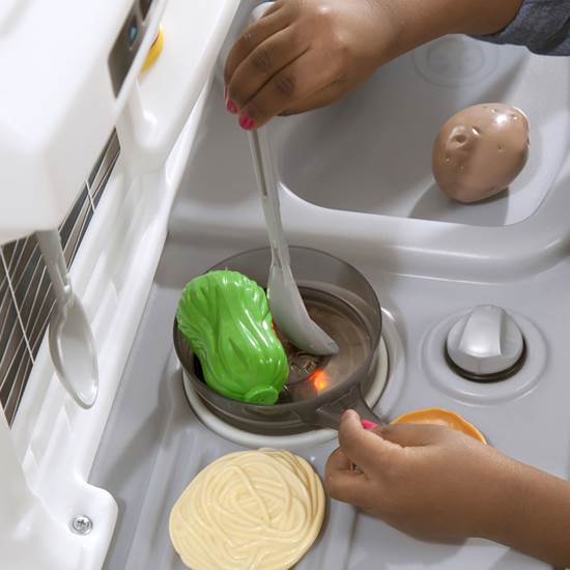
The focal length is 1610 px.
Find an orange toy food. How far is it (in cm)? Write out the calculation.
Position in the image: (440, 421)
Endpoints: (392, 420), (484, 436)
Apparent size = √((484 − 392)² + (436 − 420)²) = 93 px
Physical size ≈ 5.8 cm
Depth = focal length × physical size ÷ apparent size = 1610 × 5.8 ÷ 93 = 100.4 cm
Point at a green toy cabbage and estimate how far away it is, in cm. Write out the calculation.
Position in the image: (233, 337)
Endpoints: (202, 275), (267, 403)
Apparent size = √((267 − 202)² + (403 − 275)²) = 144 px
Physical size ≈ 8.9 cm
Depth = focal length × physical size ÷ apparent size = 1610 × 8.9 ÷ 144 = 99.5 cm
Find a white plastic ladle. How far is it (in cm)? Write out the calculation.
Position in the image: (280, 262)
Endpoints: (251, 132), (307, 351)
Apparent size = √((307 − 251)² + (351 − 132)²) = 226 px
Physical size ≈ 14.3 cm
Depth = focal length × physical size ÷ apparent size = 1610 × 14.3 ÷ 226 = 101.9 cm
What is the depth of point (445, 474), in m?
0.942
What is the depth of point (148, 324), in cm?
107.5
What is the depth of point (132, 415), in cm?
102.5
